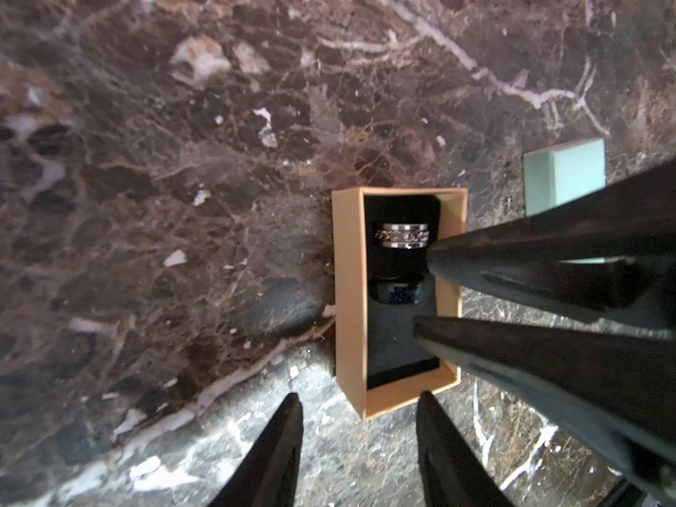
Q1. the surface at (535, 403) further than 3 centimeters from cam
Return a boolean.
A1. True

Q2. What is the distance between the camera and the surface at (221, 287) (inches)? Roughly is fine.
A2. Roughly 4 inches from the viewpoint.

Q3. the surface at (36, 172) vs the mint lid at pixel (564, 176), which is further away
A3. I'd go with the mint lid at pixel (564, 176).

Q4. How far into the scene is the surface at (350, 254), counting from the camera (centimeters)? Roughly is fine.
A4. The camera is 10 centimeters from the surface at (350, 254).

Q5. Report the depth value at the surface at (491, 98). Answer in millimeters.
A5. That's 138 millimeters.

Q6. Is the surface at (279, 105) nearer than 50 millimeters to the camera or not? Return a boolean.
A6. False

